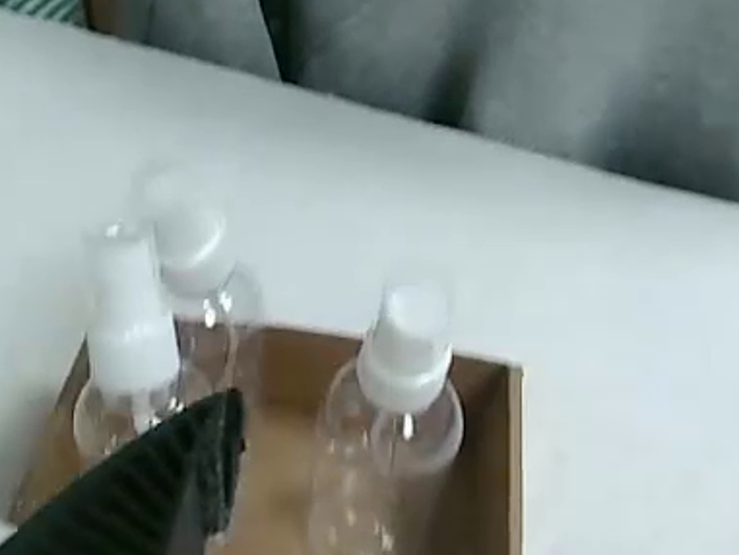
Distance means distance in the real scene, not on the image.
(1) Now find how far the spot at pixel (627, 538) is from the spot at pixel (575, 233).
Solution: 143 millimeters
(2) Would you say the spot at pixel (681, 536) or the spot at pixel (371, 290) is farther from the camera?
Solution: the spot at pixel (371, 290)
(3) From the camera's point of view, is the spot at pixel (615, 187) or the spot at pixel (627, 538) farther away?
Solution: the spot at pixel (615, 187)
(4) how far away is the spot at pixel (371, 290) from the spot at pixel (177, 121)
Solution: 143 millimeters
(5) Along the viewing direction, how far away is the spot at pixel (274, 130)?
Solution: 440 millimeters
